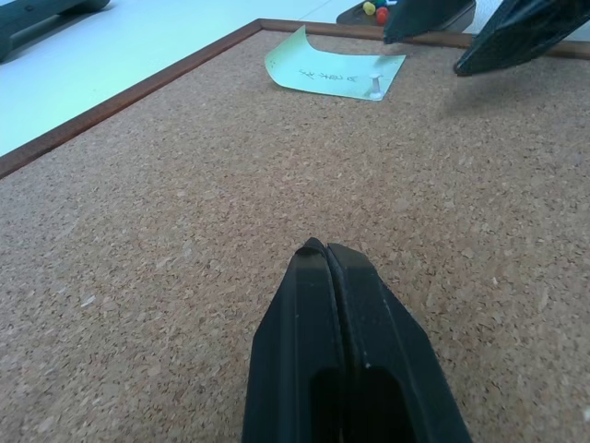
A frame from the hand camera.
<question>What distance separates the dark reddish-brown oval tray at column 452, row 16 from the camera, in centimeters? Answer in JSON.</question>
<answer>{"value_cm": 24.3}</answer>
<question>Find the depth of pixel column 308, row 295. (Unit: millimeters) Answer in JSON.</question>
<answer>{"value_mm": 74}</answer>
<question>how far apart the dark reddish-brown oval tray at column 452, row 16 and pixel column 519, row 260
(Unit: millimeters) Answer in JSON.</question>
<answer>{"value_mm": 208}</answer>
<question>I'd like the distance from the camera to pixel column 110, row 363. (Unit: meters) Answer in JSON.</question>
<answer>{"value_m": 0.100}</answer>
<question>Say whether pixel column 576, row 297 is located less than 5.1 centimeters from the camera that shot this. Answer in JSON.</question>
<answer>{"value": false}</answer>
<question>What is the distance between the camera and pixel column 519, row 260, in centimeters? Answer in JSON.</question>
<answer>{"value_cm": 10.7}</answer>
